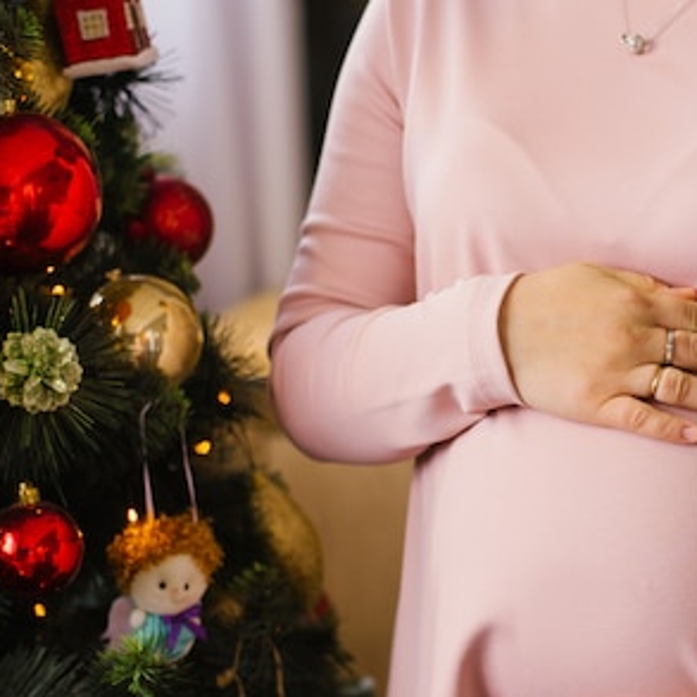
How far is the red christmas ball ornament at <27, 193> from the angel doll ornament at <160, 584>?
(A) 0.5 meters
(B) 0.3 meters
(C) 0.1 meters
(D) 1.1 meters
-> B
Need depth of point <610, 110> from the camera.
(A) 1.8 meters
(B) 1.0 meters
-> A
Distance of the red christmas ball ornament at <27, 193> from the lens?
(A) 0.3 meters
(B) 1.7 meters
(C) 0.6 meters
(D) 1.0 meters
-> B
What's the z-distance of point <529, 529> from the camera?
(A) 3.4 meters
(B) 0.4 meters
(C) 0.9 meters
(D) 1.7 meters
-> D
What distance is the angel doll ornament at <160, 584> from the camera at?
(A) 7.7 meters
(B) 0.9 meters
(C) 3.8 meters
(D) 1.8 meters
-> D
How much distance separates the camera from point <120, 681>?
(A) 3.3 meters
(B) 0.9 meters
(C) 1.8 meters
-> C
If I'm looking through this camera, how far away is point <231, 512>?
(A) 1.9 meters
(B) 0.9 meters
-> A
